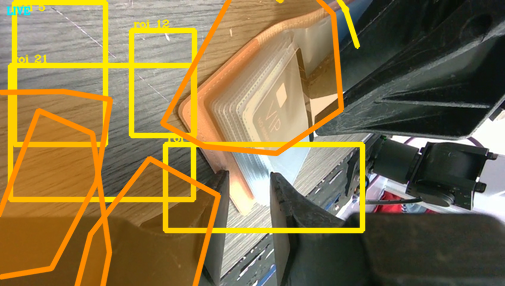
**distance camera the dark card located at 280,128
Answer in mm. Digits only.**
144

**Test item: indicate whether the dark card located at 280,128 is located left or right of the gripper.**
right

